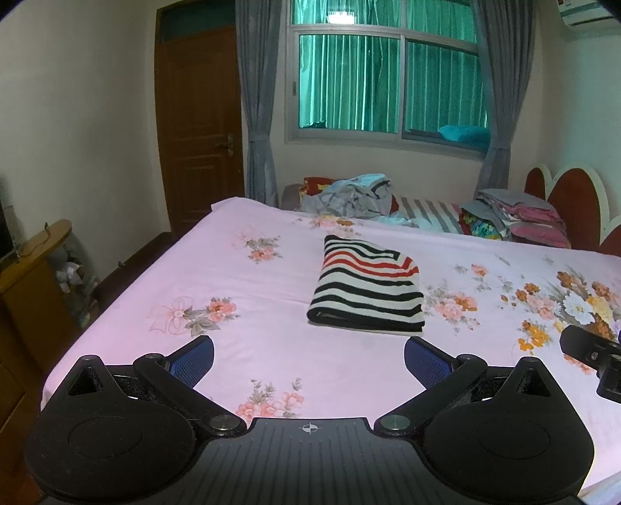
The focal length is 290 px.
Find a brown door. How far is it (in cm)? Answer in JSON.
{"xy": [198, 132], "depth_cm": 204.7}
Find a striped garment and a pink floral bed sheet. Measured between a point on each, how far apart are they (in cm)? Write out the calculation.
Striped garment: at (368, 289), depth ≈ 55.8 cm
Pink floral bed sheet: at (240, 319), depth ≈ 53.2 cm
Gap across the image ≈ 25.1 cm
Depth gap = 55.8 − 53.2 = 2.6 cm
Straight-line distance = √(gap across the image² + depth gap²) = √(25.1² + 2.6²) = 25.2 cm
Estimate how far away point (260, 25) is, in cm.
146.5
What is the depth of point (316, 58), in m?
1.773
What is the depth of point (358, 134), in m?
1.987
